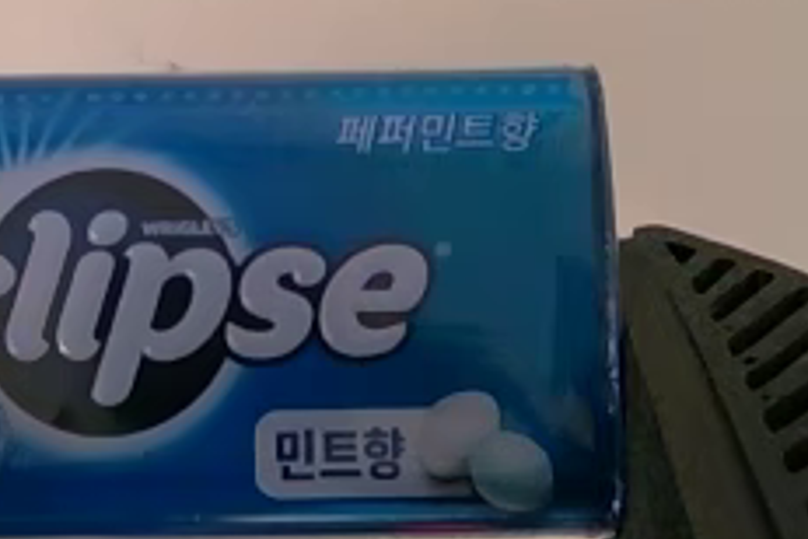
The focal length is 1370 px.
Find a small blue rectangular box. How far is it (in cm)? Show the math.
Location: (12, 309)
Opposite edges: (141, 77), (148, 536)
Span in pixels = √((148 - 141)² + (536 - 77)²) = 459 px
Actual span ≈ 3.5 cm
Distance = focal length · actual span / span in pixels = 1370 · 3.5 / 459 = 10.4 cm
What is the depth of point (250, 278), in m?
0.105
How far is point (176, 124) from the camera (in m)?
0.107
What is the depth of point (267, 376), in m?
0.104
